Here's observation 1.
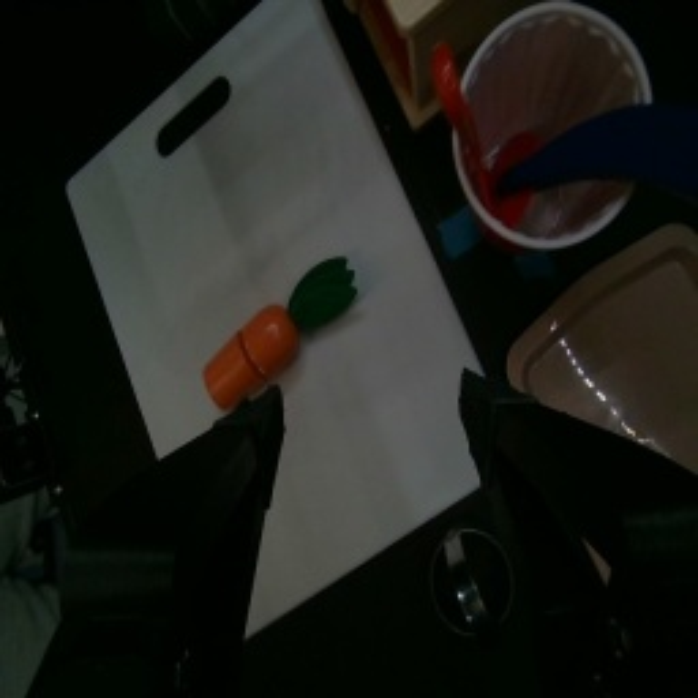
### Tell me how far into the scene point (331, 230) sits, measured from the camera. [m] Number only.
0.363

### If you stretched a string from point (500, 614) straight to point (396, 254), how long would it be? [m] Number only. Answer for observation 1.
0.213

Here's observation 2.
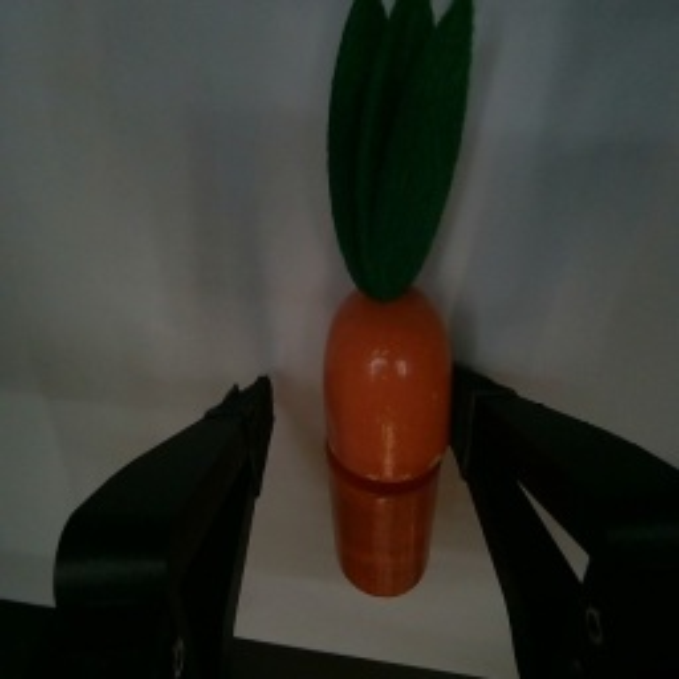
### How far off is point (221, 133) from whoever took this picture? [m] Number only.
0.135

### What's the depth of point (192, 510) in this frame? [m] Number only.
0.079

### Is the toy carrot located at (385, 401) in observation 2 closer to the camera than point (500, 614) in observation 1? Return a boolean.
true

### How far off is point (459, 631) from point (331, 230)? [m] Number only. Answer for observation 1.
0.253

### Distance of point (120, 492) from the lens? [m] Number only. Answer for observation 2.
0.080

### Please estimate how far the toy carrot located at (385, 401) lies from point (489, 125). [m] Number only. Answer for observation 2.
0.067

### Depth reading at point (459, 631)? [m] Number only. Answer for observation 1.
0.308

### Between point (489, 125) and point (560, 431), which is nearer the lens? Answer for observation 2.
point (560, 431)

